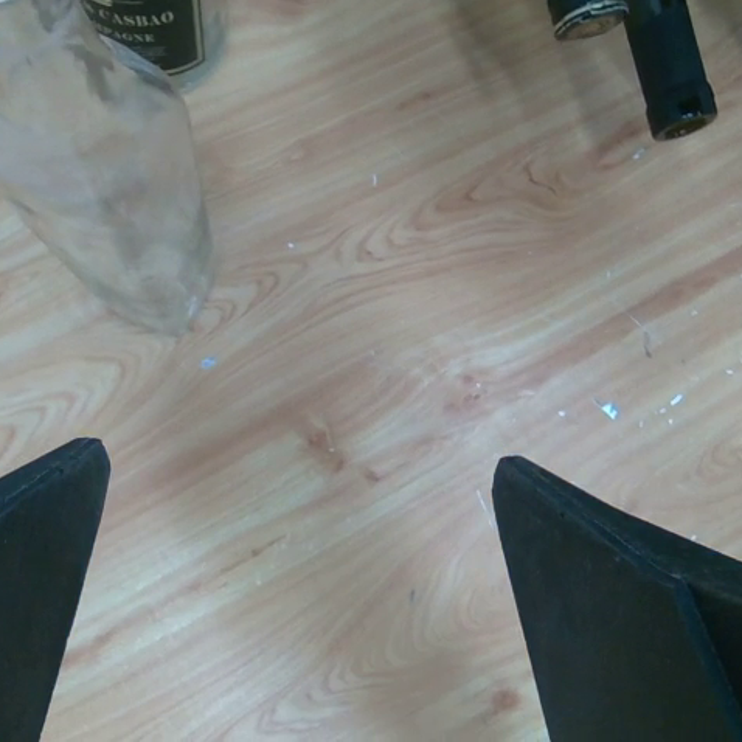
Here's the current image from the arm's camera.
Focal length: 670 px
[request] Pulling the bottle seen at 81,132 to centre it in the picture: is the leading edge its right or left side?
[A] left
[B] right
[reply] B
[request] Is the bottle seen at 81,132 lost if only the right half of the frame is kept?
[A] yes
[B] no
[reply] A
